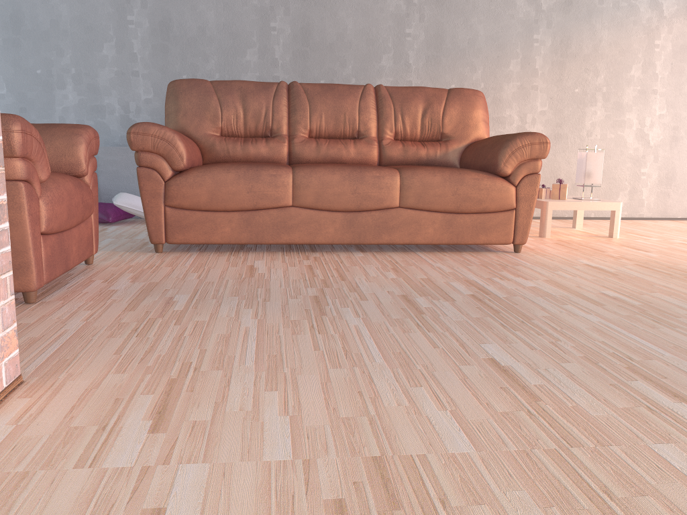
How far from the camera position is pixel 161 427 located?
1.14m

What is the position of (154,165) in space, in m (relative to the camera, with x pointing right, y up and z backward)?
(-0.93, 0.45, -2.94)

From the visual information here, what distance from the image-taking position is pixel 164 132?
9.56ft

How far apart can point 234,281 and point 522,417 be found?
1.46 metres

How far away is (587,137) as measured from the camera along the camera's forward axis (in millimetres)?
4992

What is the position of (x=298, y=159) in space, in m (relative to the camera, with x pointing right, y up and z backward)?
(-0.27, 0.59, -3.60)

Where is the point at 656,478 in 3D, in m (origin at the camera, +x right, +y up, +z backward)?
(0.52, -0.37, -0.99)

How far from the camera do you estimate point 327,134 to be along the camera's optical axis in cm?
371

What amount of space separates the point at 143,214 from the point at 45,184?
2.08 m

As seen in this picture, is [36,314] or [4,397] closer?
[4,397]

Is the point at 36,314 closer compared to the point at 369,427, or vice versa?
the point at 369,427

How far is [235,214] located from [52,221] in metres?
1.06

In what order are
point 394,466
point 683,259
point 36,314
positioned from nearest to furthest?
point 394,466, point 36,314, point 683,259

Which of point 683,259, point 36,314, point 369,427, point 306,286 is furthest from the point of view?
point 683,259

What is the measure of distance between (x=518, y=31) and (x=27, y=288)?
418 cm

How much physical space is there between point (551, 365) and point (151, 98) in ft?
12.8

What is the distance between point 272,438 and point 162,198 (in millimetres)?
2117

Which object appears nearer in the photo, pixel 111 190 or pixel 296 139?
pixel 296 139

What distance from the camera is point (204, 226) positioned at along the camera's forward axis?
302 cm

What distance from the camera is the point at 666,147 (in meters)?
5.09

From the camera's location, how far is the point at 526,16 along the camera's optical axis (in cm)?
475

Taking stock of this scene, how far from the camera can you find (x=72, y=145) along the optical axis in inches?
97.8

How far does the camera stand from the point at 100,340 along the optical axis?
5.40 ft
